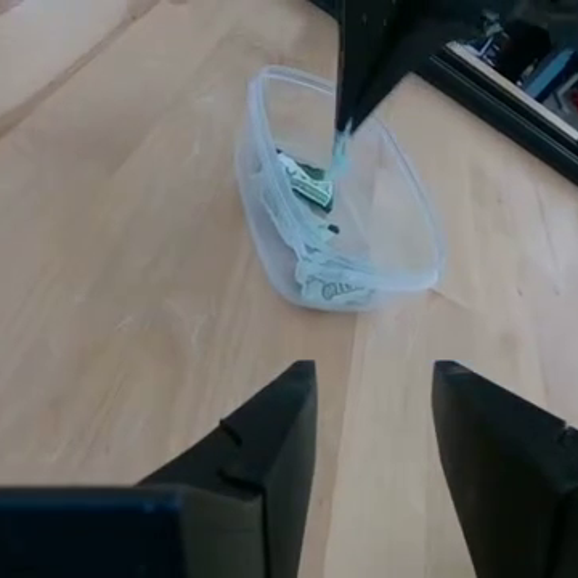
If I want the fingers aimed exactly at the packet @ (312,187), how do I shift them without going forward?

Left 0.7 in, up 0.2 in

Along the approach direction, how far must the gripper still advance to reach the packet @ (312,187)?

8.5 in

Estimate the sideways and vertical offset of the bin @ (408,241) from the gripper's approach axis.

Right 1.8 in, down 1.3 in

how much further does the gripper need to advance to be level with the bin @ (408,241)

9.4 in

